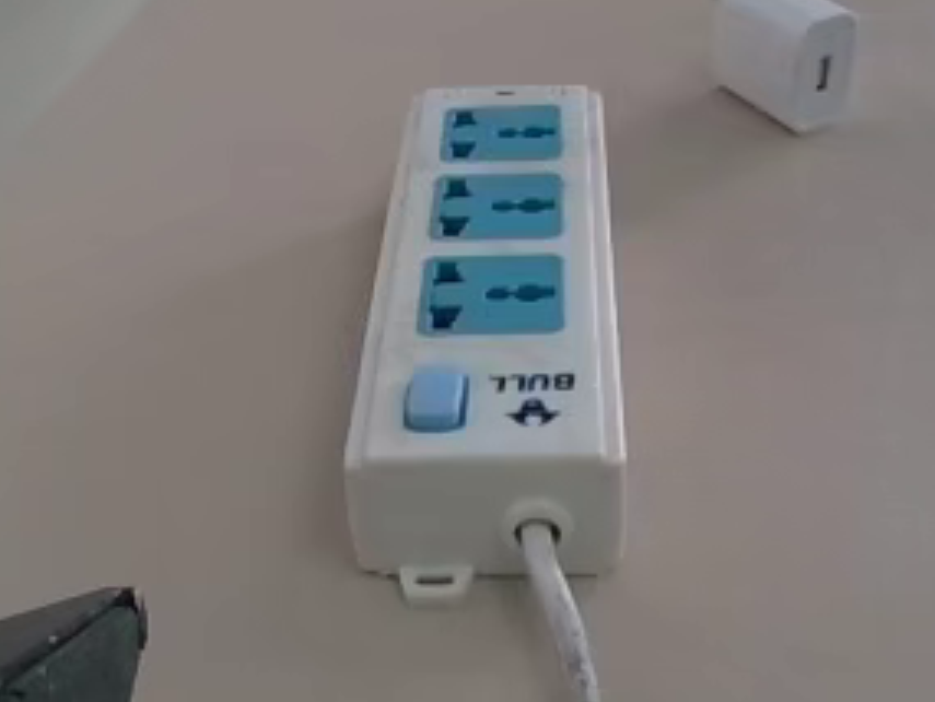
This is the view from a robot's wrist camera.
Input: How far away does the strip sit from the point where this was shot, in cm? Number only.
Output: 28.1
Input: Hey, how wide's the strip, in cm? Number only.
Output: 5.4
